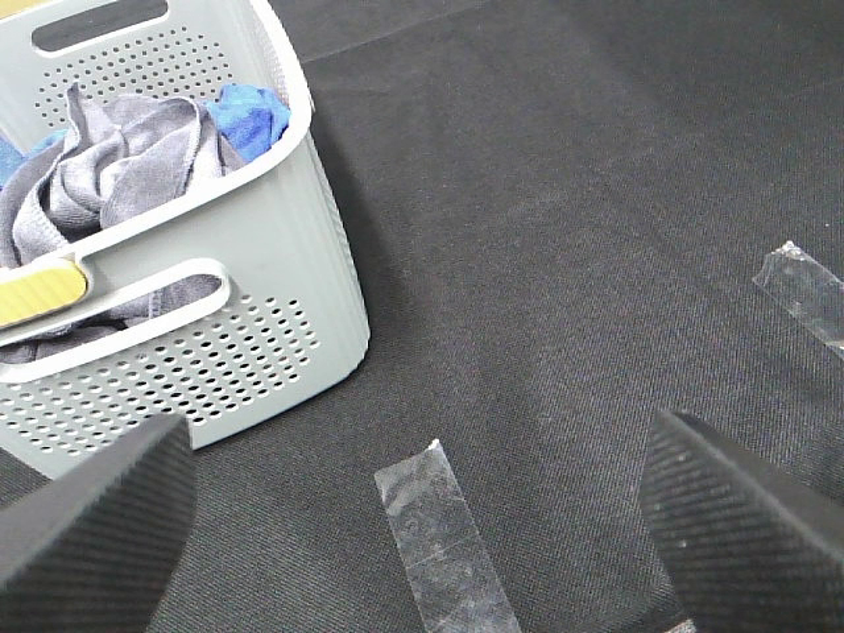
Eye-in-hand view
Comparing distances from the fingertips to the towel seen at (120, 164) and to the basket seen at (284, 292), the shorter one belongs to the basket.
